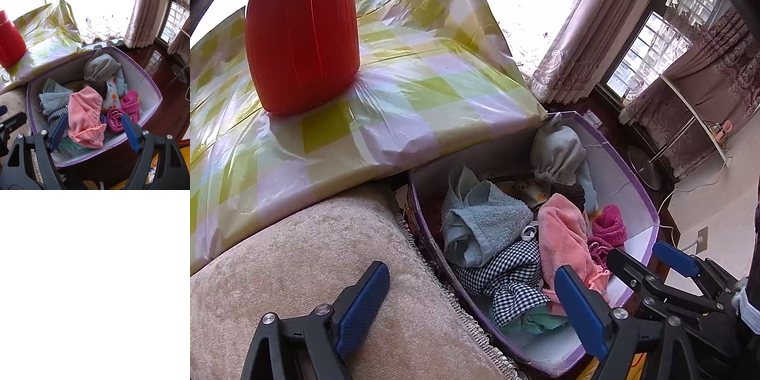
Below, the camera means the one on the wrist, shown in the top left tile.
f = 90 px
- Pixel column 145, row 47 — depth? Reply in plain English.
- I'd estimate 1.240 m.
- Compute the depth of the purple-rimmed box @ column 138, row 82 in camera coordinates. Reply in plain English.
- Roughly 0.264 m from the viewpoint.
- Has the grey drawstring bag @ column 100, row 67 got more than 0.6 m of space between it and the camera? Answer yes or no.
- no
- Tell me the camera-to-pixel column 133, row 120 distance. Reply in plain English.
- The depth is 0.205 m.
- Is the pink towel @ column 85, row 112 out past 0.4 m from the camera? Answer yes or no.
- no
